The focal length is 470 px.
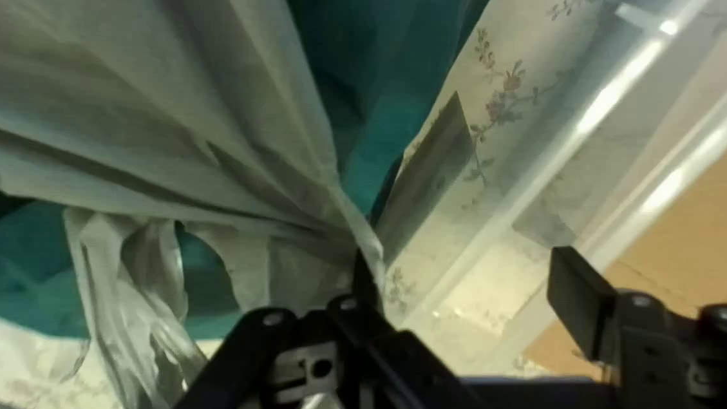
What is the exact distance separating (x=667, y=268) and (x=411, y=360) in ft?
0.987

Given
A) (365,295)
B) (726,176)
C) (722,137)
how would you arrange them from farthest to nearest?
1. (726,176)
2. (722,137)
3. (365,295)

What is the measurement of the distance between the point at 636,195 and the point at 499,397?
0.459 feet

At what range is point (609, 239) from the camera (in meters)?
0.200

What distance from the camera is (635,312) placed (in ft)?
0.380

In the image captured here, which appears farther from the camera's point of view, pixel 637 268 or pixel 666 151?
pixel 637 268

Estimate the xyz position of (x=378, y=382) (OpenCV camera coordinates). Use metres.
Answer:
(0.003, 0.036, 0.095)

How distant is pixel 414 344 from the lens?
0.097m

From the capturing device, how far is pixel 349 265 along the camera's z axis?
0.169 m

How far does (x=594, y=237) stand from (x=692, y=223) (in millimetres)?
156

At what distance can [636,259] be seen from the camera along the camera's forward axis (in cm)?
31.4

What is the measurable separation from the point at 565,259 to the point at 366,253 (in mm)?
65

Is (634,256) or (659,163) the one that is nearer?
(659,163)

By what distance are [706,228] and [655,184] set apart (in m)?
0.166

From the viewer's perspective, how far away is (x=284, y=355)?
10.7 cm

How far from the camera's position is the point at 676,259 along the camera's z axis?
0.314 m

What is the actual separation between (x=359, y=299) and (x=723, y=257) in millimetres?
310

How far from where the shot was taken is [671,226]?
0.308 metres

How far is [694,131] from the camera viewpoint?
181 mm

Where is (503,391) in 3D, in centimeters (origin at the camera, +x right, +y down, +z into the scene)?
(2.8, 3.7, 9.2)

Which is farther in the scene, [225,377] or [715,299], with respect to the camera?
[715,299]

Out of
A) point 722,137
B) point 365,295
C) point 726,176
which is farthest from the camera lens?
point 726,176

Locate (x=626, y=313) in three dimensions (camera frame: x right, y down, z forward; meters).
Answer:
(0.066, 0.027, 0.116)
